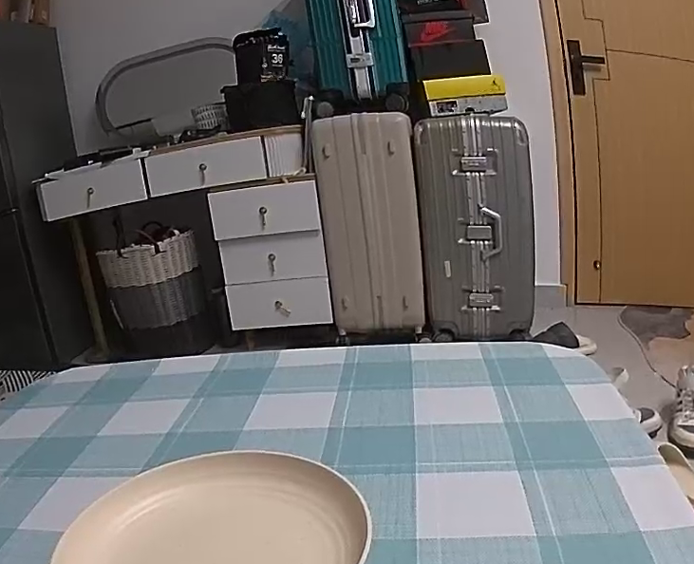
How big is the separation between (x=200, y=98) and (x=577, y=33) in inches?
57.37

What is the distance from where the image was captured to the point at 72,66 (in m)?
2.197

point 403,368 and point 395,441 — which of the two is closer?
point 395,441

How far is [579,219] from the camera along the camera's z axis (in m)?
2.190

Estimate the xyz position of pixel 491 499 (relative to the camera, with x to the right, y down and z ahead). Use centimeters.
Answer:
(10.1, 14.2, 36.8)

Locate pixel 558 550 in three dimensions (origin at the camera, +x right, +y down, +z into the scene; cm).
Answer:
(13.4, 15.3, 31.1)

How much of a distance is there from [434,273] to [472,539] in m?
1.512

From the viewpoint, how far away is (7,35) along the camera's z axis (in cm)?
182.6

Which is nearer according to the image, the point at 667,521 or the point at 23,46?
the point at 667,521

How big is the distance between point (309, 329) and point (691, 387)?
1.205 metres

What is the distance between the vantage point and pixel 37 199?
6.470ft

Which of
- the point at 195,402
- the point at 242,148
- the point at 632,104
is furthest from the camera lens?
the point at 632,104

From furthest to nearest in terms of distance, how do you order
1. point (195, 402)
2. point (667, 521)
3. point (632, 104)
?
1. point (632, 104)
2. point (195, 402)
3. point (667, 521)

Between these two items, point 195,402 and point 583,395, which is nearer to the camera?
point 583,395

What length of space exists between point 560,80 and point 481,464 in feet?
6.702

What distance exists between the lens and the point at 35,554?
1.097 ft

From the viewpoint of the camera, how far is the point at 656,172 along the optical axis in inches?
82.78

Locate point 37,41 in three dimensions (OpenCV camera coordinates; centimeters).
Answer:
(-118.0, -108.1, 202.2)

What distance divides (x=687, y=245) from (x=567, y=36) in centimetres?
94.8

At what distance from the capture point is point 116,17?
2.136 meters

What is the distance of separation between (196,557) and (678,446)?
1.263 meters

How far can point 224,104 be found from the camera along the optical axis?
201.9 centimetres

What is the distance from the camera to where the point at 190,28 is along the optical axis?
2.132 m
